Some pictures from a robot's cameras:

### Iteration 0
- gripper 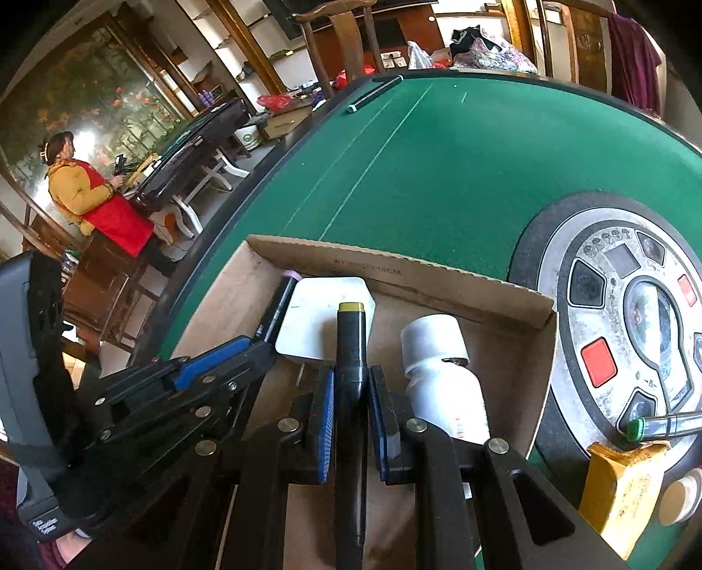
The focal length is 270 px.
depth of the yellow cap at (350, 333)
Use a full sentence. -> The camera sees the yellow cap at (350, 333) at a depth of 12.1 cm.
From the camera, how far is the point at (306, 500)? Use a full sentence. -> Seen from the camera, the point at (306, 500) lies at a depth of 11.7 cm.
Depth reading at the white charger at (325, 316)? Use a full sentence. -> In camera coordinates, the white charger at (325, 316) has a depth of 14.3 cm.
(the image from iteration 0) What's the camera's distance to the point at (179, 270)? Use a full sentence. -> The point at (179, 270) lies at roughly 28.5 cm from the camera.
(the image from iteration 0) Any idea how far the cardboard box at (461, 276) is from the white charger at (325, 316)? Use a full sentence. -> As the crow flies, the cardboard box at (461, 276) to the white charger at (325, 316) is 7.2 cm.

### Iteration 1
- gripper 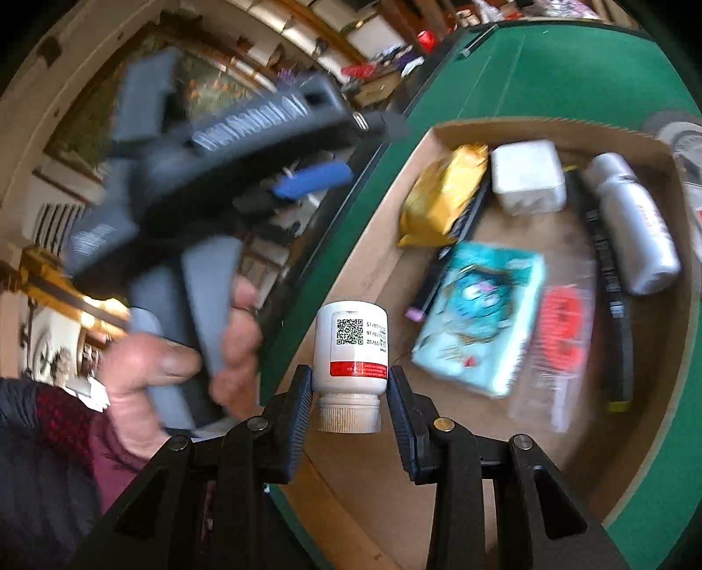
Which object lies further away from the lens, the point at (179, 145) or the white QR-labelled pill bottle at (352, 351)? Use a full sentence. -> Of the point at (179, 145) and the white QR-labelled pill bottle at (352, 351), the one with the larger depth is the white QR-labelled pill bottle at (352, 351).
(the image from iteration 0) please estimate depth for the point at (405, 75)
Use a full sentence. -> The distance between the lens and the point at (405, 75) is 35.5 cm.

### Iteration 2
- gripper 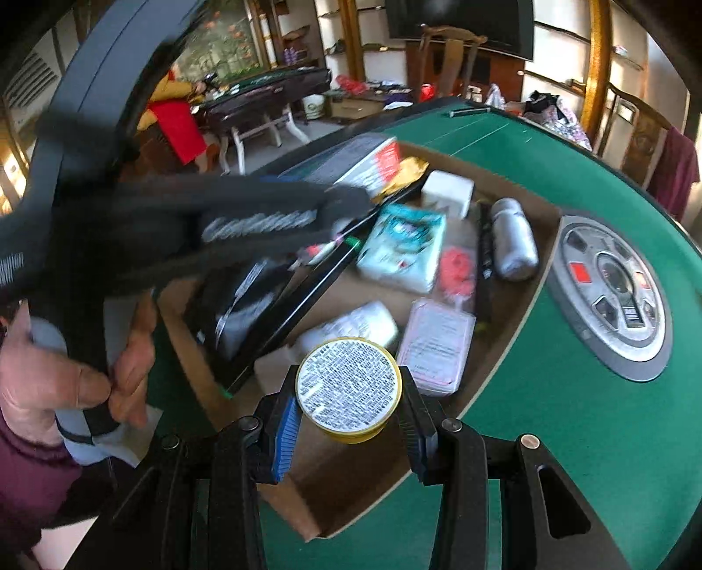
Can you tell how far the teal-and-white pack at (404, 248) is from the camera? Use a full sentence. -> The depth of the teal-and-white pack at (404, 248) is 18.3 cm.
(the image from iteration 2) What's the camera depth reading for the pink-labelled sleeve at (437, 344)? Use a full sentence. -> The picture puts the pink-labelled sleeve at (437, 344) at a depth of 12.8 cm.
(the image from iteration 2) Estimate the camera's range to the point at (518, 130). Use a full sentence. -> The camera is separated from the point at (518, 130) by 37.7 cm.
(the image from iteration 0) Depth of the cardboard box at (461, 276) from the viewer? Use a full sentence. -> The distance from the camera to the cardboard box at (461, 276) comes out to 11.3 cm.
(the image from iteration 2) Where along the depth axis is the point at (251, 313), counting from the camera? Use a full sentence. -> The point at (251, 313) lies at roughly 17.3 cm from the camera.
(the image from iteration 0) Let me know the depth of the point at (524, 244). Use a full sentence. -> The camera sees the point at (524, 244) at a depth of 14.5 cm.
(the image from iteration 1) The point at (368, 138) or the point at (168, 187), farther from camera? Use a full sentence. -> Between the point at (368, 138) and the point at (168, 187), the object deeper in the scene is the point at (368, 138).
